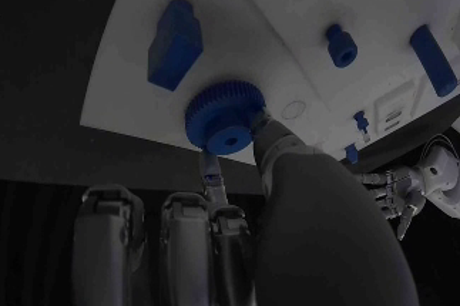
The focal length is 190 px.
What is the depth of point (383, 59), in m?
0.106
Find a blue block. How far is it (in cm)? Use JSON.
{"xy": [177, 41], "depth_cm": 5.5}
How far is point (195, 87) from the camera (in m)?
0.109
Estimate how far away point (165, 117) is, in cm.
12.3
